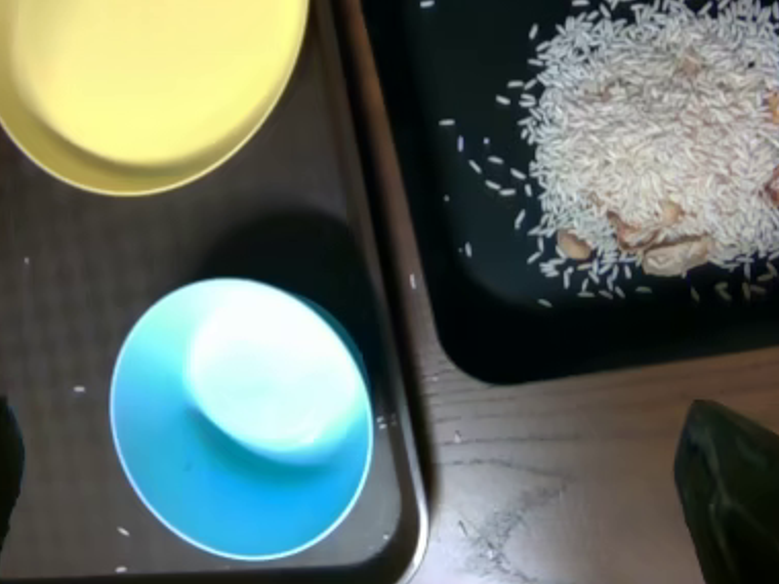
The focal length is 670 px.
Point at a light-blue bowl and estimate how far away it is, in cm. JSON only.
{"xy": [253, 494], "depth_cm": 31.1}
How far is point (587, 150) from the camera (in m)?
0.281
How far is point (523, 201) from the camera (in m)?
0.290
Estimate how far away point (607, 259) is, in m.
0.280
